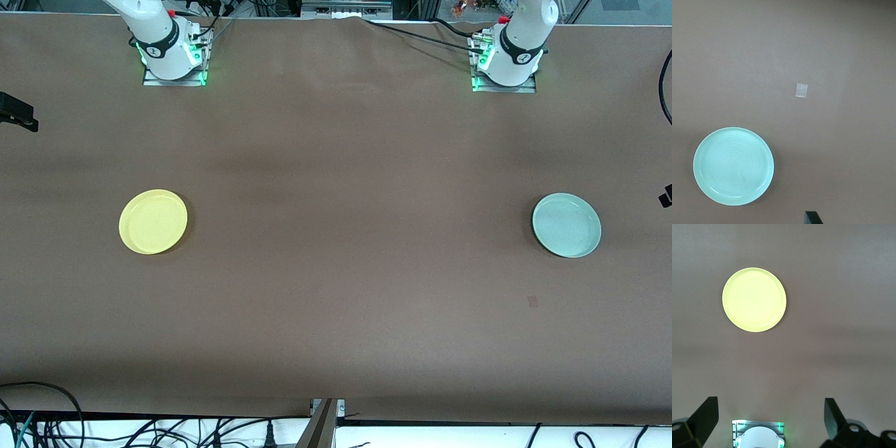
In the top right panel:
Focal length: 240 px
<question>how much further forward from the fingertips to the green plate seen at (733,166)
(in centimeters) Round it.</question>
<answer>39</answer>
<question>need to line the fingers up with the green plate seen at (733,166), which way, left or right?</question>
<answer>left</answer>
